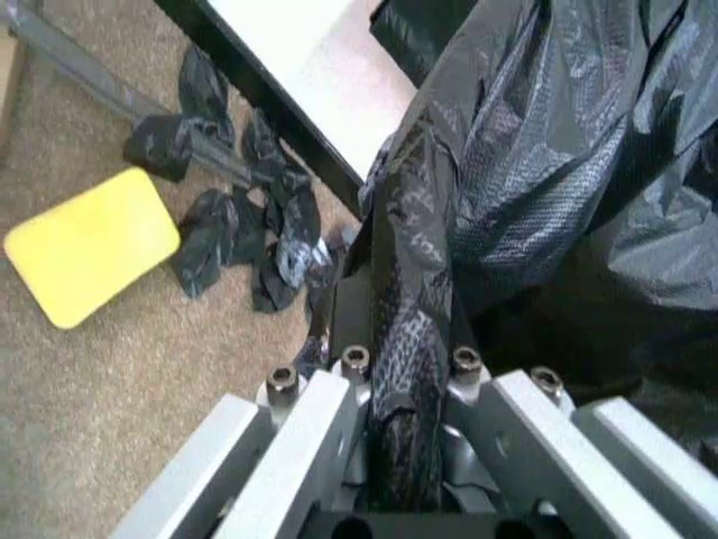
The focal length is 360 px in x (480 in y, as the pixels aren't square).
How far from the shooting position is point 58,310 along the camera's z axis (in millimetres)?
284

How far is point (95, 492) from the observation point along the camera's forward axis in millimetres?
309

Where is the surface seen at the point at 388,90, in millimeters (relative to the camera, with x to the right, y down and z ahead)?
(33, -138, 367)

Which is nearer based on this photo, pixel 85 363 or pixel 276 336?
pixel 85 363

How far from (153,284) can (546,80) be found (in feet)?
1.161

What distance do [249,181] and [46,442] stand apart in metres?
0.263

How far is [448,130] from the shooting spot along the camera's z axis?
0.400ft

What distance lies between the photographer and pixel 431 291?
0.100 meters

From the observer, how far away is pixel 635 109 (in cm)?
15.9

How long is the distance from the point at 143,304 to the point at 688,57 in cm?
40.9

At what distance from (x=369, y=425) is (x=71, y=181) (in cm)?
34.7

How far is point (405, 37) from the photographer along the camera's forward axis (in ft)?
0.940

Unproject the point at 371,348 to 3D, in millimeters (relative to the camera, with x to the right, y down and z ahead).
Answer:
(4, 16, 100)

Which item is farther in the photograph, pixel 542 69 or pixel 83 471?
pixel 83 471

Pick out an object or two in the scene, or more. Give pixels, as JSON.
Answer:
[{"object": "bag", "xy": [539, 146]}]

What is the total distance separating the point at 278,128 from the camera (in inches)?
18.06

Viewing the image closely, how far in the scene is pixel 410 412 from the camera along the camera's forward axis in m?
0.090

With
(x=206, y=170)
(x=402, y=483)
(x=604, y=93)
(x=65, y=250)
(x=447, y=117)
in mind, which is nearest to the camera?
(x=402, y=483)
